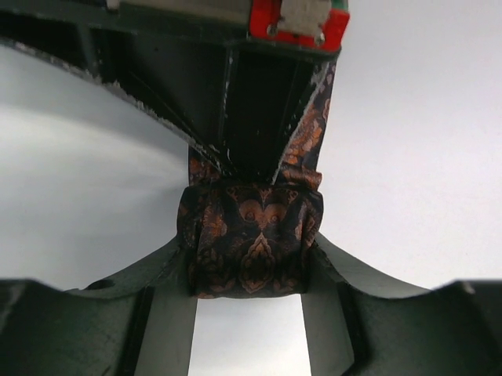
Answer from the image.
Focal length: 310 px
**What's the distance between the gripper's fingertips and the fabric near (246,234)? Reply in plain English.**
The fabric near (246,234) lies roughly 0.038 m from the fingertips.

